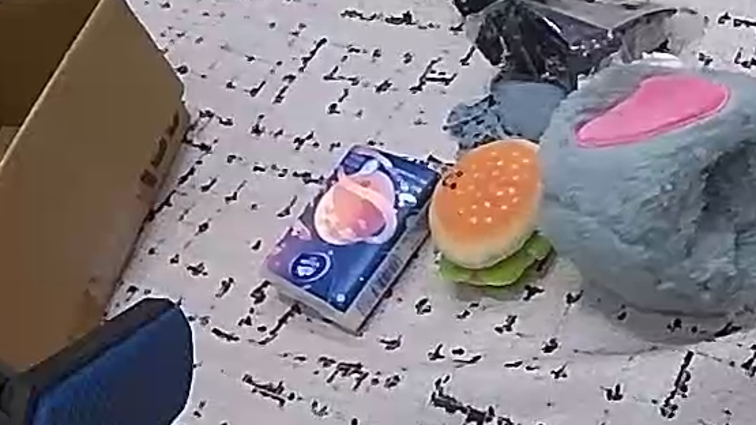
Of the blue tissue pack and the brown cardboard box at (117, 120), the smaller one in real life is the blue tissue pack.
In the photo, the brown cardboard box at (117, 120) appears, relative to the blue tissue pack, more to the left.
In image terms, the vertical direction the blue tissue pack must move to reach the brown cardboard box at (117, 120) is up.
